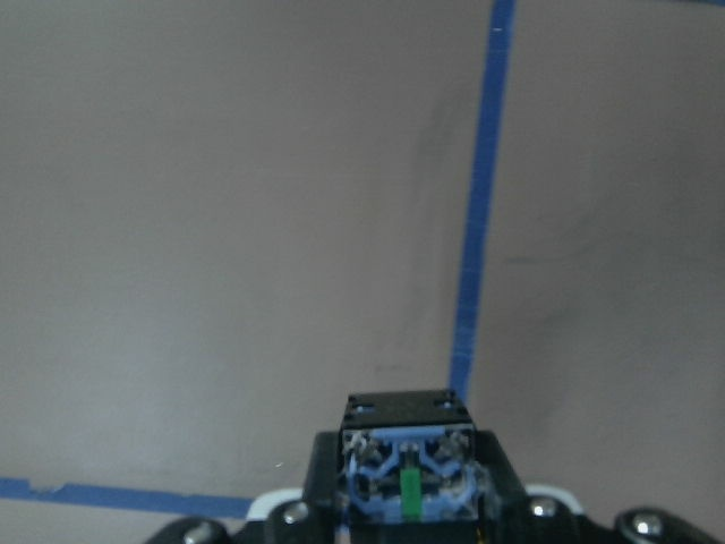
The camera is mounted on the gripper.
> I want to know how far pixel (667, 243) is from the camera.
around 22.7 centimeters
> Depth to pixel (465, 523), please.
around 13.1 centimeters
> Is distance camera to pixel (143, 513) smaller than 55 centimeters? Write 1 for yes and 0 for no.
1
> What's the range from the camera to pixel (381, 351)?
around 23.1 centimeters
> Pixel (206, 381) is how far from the camera?
around 23.2 centimeters
> Compute the depth of pixel (527, 443) in camera coordinates.
around 23.3 centimeters
> What is the depth value of pixel (502, 150)?
around 22.5 centimeters
